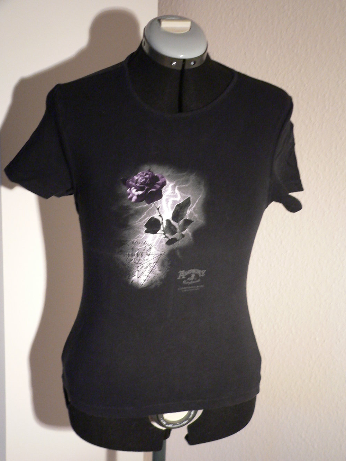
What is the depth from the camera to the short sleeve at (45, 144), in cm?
131.3
